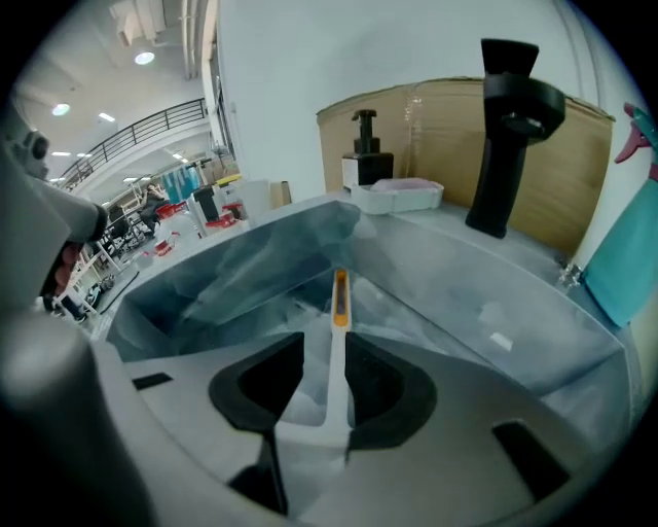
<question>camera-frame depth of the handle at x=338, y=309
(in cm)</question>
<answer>I'd say 20.4 cm.</answer>
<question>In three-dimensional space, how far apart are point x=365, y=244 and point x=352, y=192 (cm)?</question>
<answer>8.0 cm or so.</answer>
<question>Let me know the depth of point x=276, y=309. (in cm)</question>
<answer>23.3 cm, roughly.</answer>
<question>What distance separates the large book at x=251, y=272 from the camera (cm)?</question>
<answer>This photo doesn't show any large book.</answer>
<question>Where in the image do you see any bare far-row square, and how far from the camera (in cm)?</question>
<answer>The camera can't see the bare far-row square from here.</answer>
